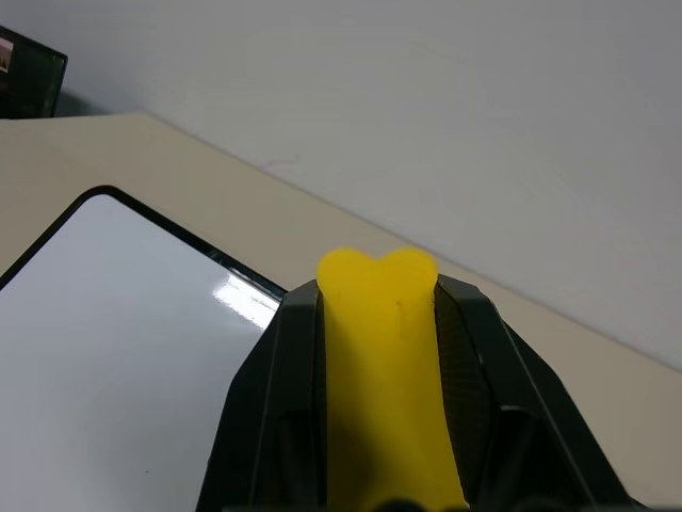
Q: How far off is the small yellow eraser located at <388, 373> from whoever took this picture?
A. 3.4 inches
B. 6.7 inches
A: A
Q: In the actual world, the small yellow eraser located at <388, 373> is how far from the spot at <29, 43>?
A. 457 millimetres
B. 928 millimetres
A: B
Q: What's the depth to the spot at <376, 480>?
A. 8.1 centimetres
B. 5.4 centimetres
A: A
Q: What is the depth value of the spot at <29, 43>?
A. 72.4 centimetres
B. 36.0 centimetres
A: A
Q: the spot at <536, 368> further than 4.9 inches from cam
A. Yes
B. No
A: B
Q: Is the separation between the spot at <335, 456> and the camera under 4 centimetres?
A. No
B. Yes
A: A
